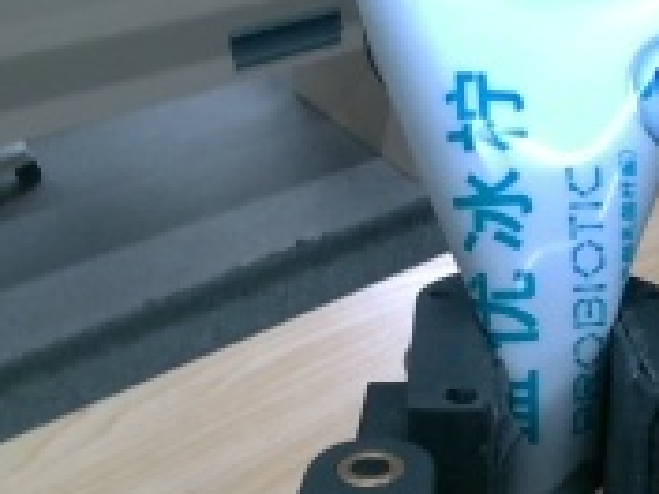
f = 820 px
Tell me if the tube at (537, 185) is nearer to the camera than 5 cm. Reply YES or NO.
NO
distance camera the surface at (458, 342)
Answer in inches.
~3.4 in
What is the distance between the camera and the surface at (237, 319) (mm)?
~1534 mm
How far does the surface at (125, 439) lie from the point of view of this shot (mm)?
~436 mm
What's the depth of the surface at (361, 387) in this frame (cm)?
~44.8 cm
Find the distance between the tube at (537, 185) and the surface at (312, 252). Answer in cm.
~159.0 cm
